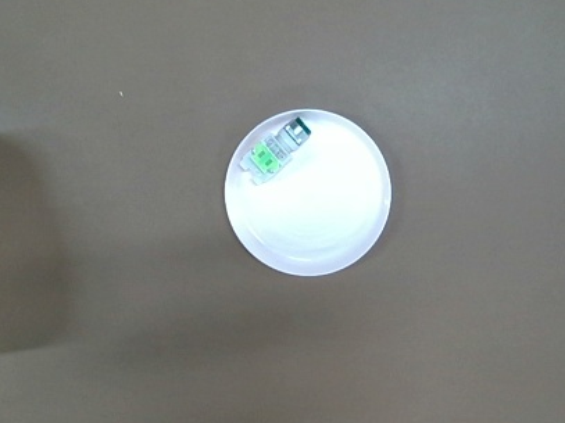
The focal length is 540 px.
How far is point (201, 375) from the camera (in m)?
0.65
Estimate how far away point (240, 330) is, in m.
0.64
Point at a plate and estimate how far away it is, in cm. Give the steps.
Pixel: (308, 222)
Opposite edges: (225, 192), (390, 192)
Size in pixels = 390 - 225 = 165 px
Actual size ≈ 18.5 cm
Depth = focal length · actual size / size in pixels = 540 · 18.5 / 165 = 60.5 cm
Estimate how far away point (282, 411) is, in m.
0.66
